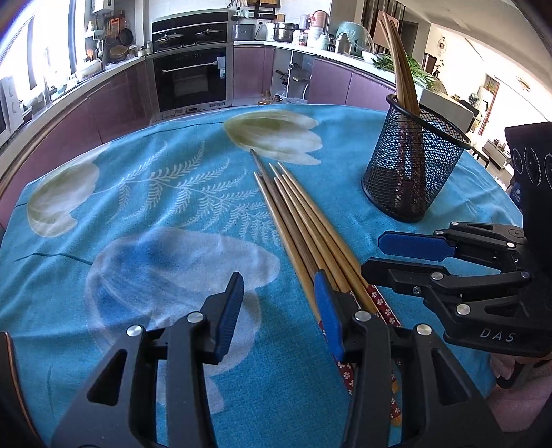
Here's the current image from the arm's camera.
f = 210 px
**I'm checking: the desk at (173, 214) further than 28 centimetres from the camera? Format: JSON**
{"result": false}

**How far does the camera sit from pixel (370, 254), in centimetres? Format: JSON**
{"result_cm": 15.3}

**For this image, determine the depth of pixel (229, 315). I need it in centimetres. Format: JSON**
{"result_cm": 8.6}

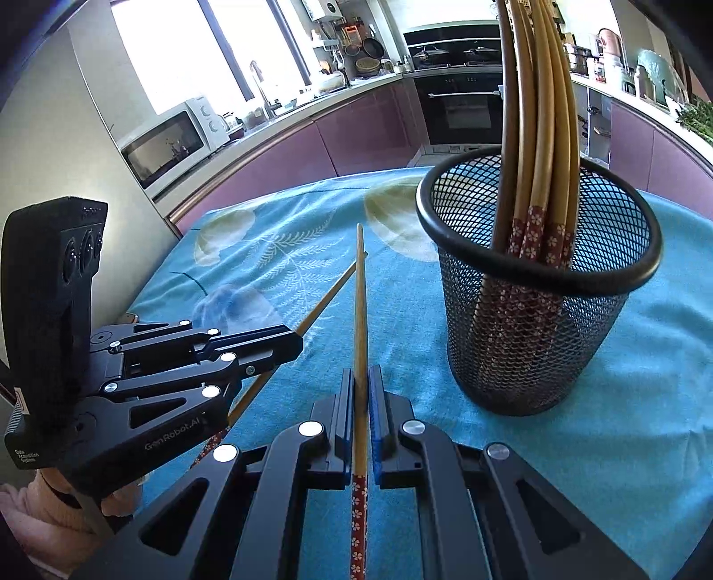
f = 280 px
**I'm checking: the microwave at (167, 145) further than 30 centimetres from the camera? Format: JSON**
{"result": true}

**How far does the camera sit from pixel (211, 219), in centimetres? Format: JSON**
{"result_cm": 41.7}

**For this image, determine the depth of pixel (527, 340). I need it in centimetres. Format: JSON**
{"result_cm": 9.2}

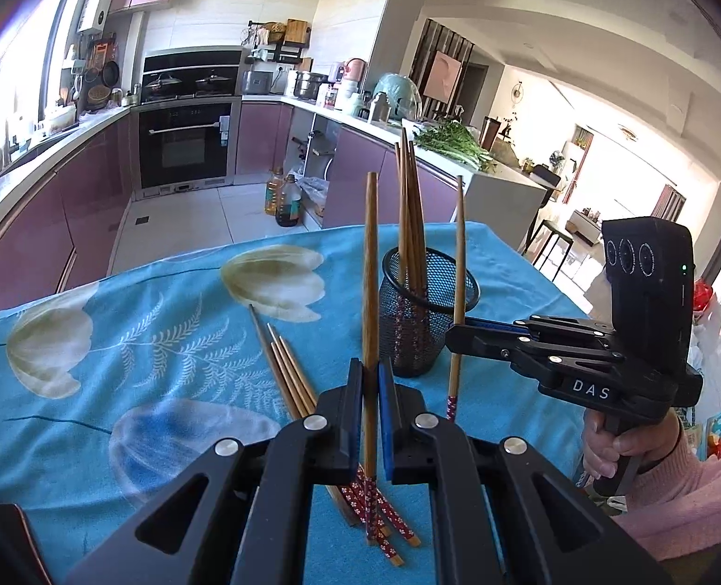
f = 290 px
**I'm checking: the oven at (188, 141) further than 300 centimetres from the camera? Format: JSON**
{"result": false}

**How far does the camera sit from the holder at (428, 313), in centimetres? Format: JSON**
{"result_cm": 21.9}

**For this image, determine the depth of pixel (415, 92). I need it in centimetres. Format: JSON**
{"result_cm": 146.1}

